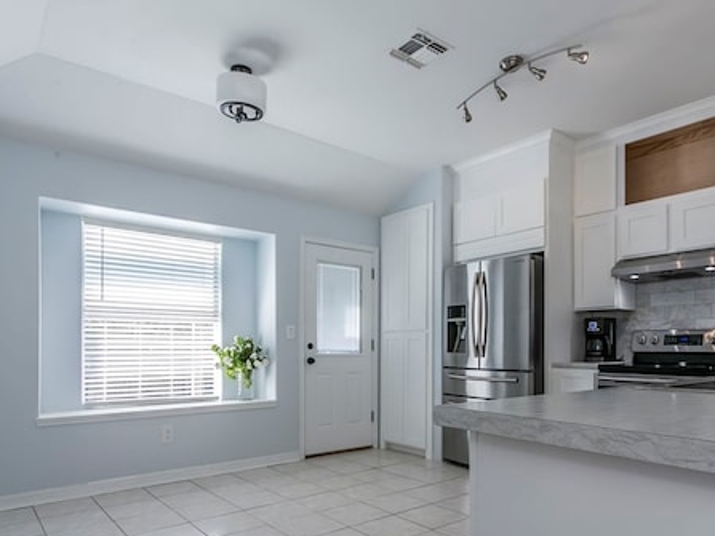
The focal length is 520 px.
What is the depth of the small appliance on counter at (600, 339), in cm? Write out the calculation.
Edges: (600, 316), (600, 361)
Physical span ≈ 35.6 cm
Span in pixels = 361 - 316 = 45 px
Depth = focal length · physical span / span in pixels = 520 · 35.6 / 45 = 411.4 cm
